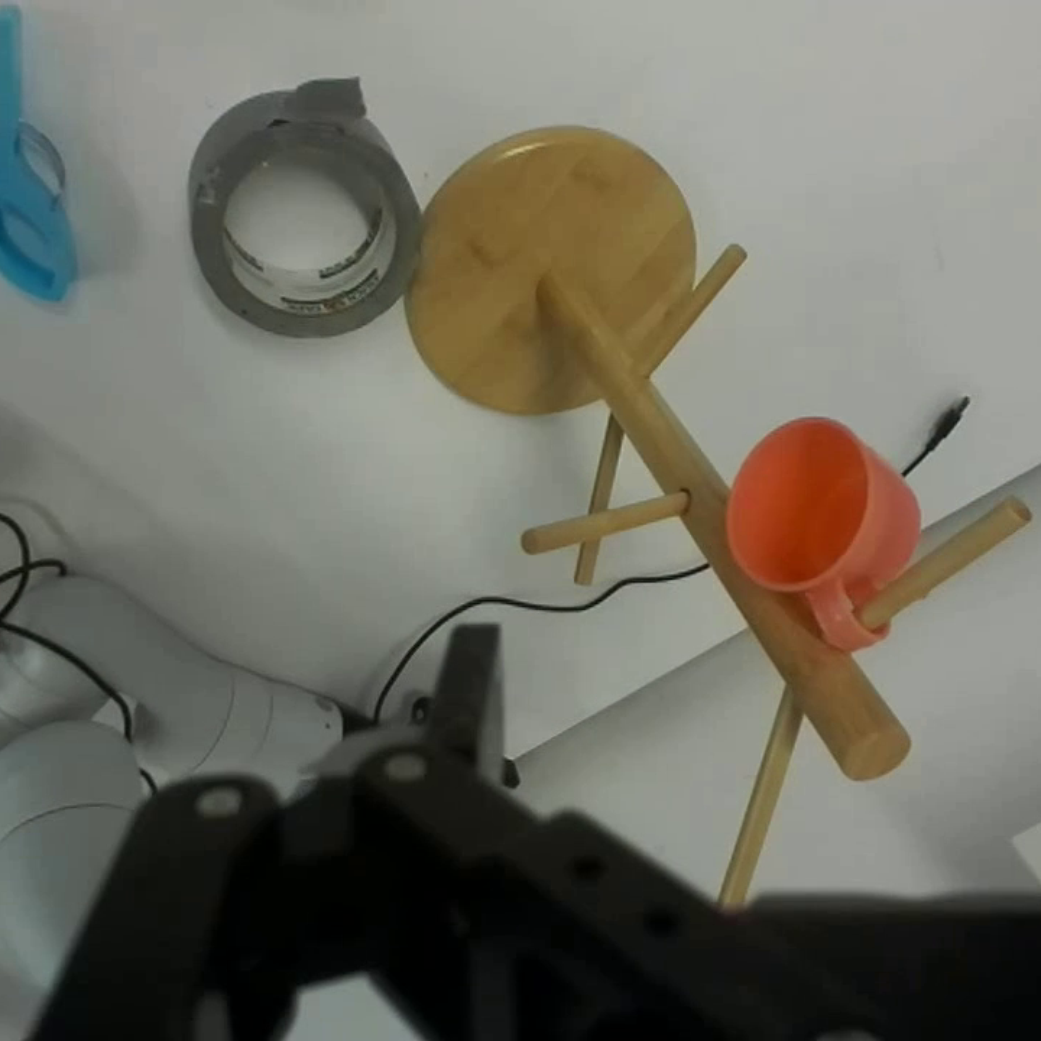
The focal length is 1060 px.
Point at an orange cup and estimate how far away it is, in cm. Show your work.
Pixel: (821, 500)
Edges: (778, 590), (885, 462)
Span in the image = √((885 - 778)² + (590 - 462)²) = 167 px
Physical span ≈ 5.2 cm
Depth = focal length × physical span / span in the image = 1060 × 5.2 / 167 = 33.0 cm
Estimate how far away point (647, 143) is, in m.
0.558
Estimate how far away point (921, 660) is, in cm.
74.9
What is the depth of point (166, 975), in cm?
8.6
